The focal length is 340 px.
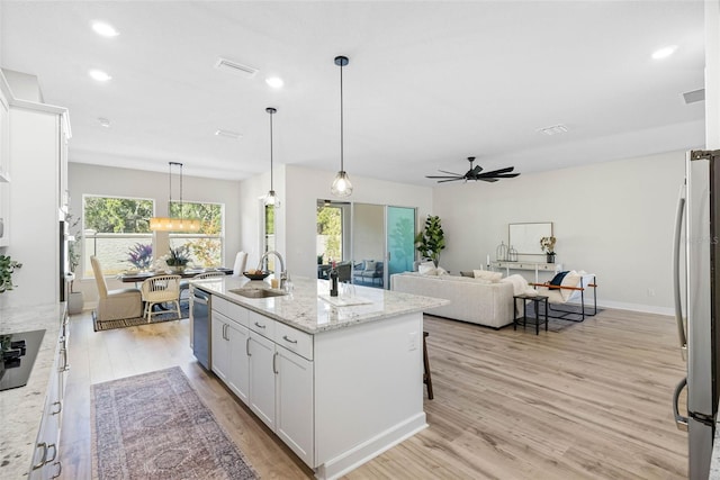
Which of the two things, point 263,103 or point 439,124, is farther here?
point 439,124

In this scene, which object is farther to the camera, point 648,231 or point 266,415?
point 648,231

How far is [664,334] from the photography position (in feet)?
15.5

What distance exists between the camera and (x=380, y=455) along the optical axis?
217 centimetres

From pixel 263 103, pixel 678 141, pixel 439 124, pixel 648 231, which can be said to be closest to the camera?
pixel 263 103

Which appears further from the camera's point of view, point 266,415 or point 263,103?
point 263,103

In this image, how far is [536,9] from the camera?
2129mm

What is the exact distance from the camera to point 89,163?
6.42 meters

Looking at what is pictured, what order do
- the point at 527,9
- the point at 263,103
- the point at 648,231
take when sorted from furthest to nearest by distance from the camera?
the point at 648,231 → the point at 263,103 → the point at 527,9

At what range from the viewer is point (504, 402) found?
2.82m

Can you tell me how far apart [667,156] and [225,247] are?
9053 mm

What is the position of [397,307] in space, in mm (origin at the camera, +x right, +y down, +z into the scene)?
(262, 470, 2363)

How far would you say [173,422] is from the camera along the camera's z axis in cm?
257

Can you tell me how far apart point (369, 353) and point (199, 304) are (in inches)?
89.1

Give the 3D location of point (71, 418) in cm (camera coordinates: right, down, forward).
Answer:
(-222, 138, 261)

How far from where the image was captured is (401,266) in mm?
8891

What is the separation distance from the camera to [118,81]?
9.95 feet

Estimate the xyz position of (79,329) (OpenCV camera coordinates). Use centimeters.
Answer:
(-415, 133, 502)

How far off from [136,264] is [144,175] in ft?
6.09

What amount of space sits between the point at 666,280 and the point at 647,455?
520 centimetres

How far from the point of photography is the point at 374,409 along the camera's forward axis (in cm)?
219

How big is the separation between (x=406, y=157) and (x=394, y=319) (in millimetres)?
4235

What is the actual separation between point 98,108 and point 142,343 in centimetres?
287
